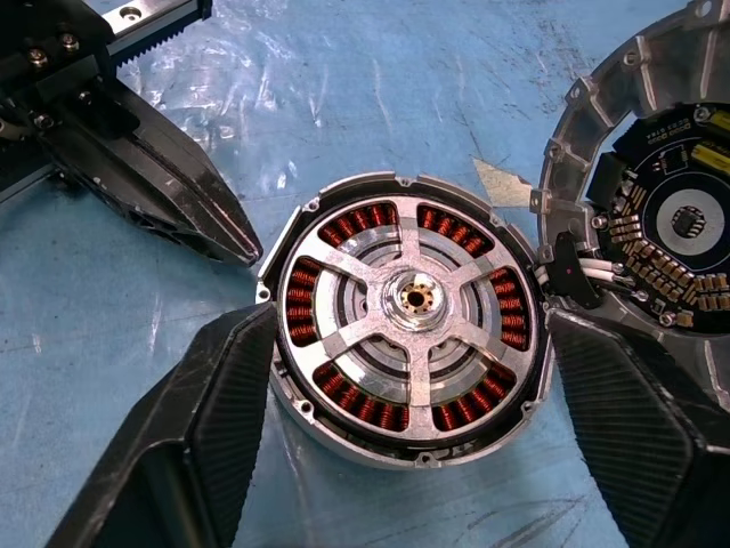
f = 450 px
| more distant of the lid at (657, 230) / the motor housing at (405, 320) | motor housing |
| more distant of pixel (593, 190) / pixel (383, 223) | pixel (383, 223) |
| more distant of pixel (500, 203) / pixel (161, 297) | pixel (500, 203) |
